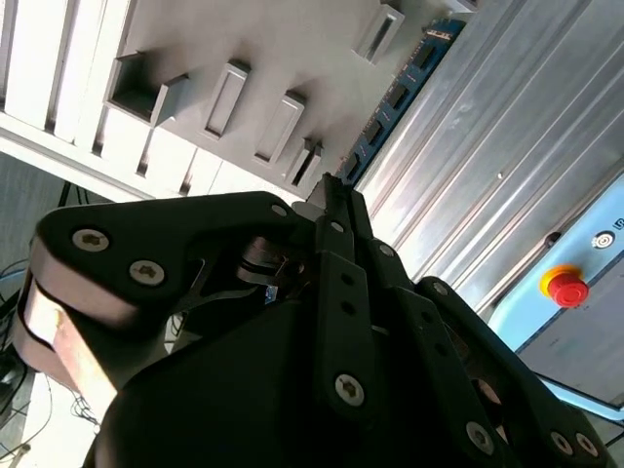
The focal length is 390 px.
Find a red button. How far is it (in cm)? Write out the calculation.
Pixel: (568, 290)
Edge pixels: (554, 277), (581, 304)
Span in the image = √((581 - 554)² + (304 - 277)²) = 38 px
Actual span ≈ 3.1 cm
Depth = focal length × actual span / span in the image = 390 × 3.1 / 38 = 31.8 cm
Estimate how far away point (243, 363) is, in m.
0.07
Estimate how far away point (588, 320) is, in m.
0.37
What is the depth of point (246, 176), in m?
0.34
